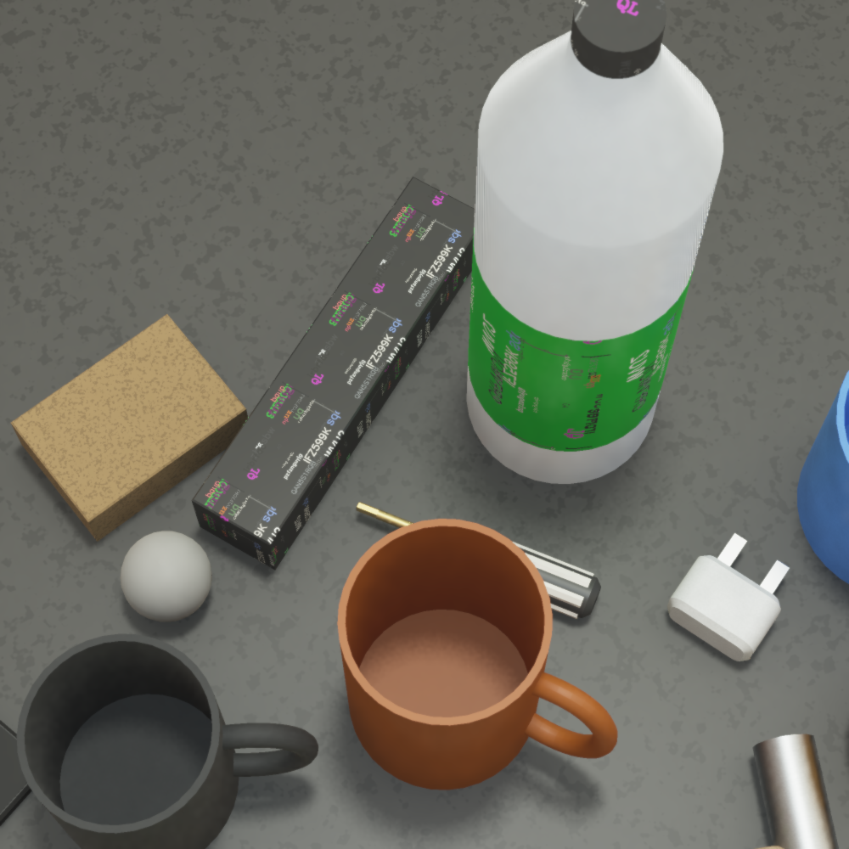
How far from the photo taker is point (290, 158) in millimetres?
979

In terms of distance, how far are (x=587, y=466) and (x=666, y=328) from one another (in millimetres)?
118

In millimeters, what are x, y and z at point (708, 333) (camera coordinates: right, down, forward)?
(134, -43, 942)

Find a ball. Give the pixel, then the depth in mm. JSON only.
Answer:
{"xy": [165, 576], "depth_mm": 855}

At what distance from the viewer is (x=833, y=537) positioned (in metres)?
0.871

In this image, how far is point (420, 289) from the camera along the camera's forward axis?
91.1 centimetres

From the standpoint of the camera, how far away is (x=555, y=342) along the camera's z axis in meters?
0.775

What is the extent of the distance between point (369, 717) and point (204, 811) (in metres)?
0.078

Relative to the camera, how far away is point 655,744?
86.6cm

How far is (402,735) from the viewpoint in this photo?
78.4cm

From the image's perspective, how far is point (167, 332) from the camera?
2.992 feet

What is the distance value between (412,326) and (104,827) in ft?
0.882

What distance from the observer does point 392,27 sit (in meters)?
1.008

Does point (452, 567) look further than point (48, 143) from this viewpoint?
No

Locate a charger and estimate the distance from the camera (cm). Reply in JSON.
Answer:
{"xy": [727, 603], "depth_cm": 86.5}

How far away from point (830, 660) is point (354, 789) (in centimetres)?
21.7

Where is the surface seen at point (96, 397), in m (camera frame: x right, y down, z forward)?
(-0.148, -0.012, 0.899)

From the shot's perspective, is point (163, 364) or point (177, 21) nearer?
point (163, 364)

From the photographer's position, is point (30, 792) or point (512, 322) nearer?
point (512, 322)
